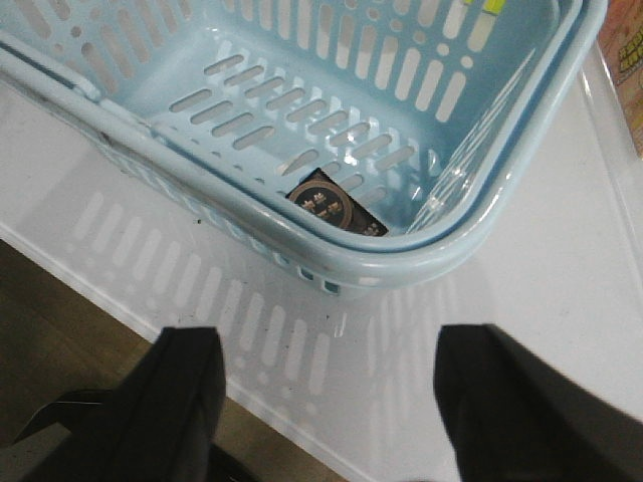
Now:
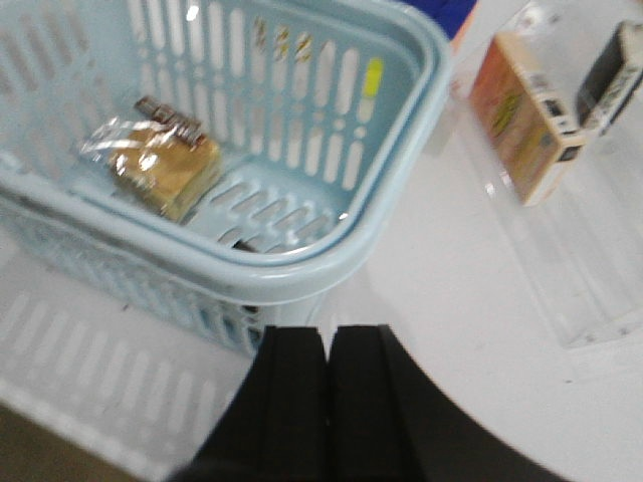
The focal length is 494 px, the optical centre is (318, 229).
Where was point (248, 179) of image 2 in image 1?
[329, 95]
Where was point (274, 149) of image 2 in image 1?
[362, 66]
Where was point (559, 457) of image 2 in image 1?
hidden
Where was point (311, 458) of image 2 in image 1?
on the gripper
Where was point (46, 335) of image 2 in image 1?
[124, 240]
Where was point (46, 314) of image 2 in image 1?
[124, 219]
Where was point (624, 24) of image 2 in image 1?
out of view
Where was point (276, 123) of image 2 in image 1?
[371, 37]
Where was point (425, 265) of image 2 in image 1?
[510, 214]
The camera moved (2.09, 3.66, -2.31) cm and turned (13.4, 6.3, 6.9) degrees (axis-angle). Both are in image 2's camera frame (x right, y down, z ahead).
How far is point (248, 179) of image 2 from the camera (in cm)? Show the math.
In image 1: (329, 95)
Lens distortion: small
Corrected for the turn = (329, 95) rotated by (-13.4, -6.3, -6.9) degrees = (266, 216)
Disparity in y = 216 - 179 = 37 px
Pixels from centre = 216 - 229 = -13 px
Depth = (focal length * move down - pixels from centre * move ahead) / disparity = (494 * 3.66 - (-13) * (-2.31)) / 37 = (1808.04 - 30.03) / 37 = 1778.01 / 37 = 48.1 cm
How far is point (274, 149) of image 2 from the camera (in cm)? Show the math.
In image 1: (362, 66)
Lens distortion: small
Corrected for the turn = (362, 66) rotated by (-13.4, -6.3, -6.9) degrees = (295, 186)
Disparity in y = 186 - 149 = 37 px
Pixels from centre = 186 - 229 = -43 px
Depth = (focal length * move down - pixels from centre * move ahead) / disparity = (494 * 3.66 - (-43) * (-2.31)) / 37 = (1808.04 - 99.33) / 37 = 1708.71 / 37 = 46.2 cm
